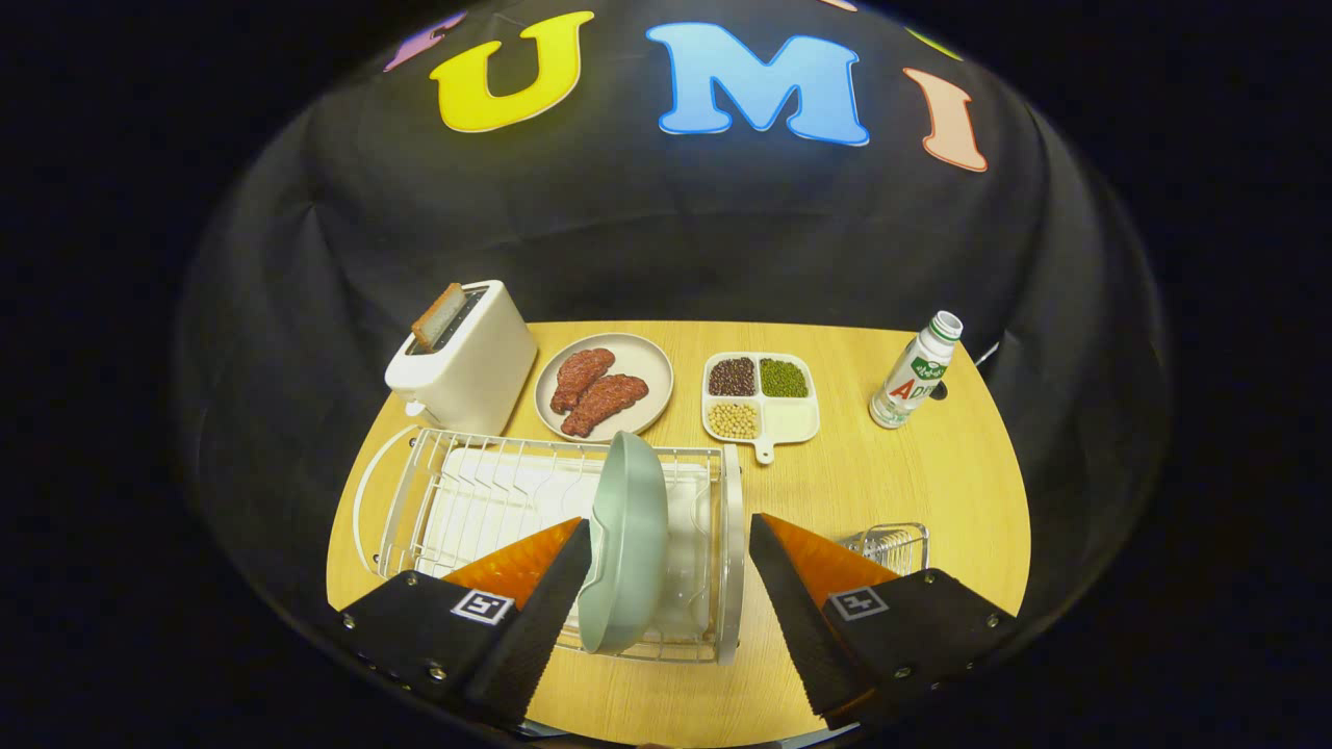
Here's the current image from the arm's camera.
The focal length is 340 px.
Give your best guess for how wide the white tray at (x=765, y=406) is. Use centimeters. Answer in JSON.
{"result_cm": 15.8}
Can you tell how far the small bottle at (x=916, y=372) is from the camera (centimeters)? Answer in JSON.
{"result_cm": 32.3}
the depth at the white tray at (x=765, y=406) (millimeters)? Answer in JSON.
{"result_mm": 437}
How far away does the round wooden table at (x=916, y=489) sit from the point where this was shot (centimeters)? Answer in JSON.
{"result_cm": 34.0}
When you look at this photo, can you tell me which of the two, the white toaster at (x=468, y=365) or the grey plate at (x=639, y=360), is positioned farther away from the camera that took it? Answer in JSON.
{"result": "grey plate"}
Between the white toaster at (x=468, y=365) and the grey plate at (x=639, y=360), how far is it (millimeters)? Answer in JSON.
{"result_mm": 249}
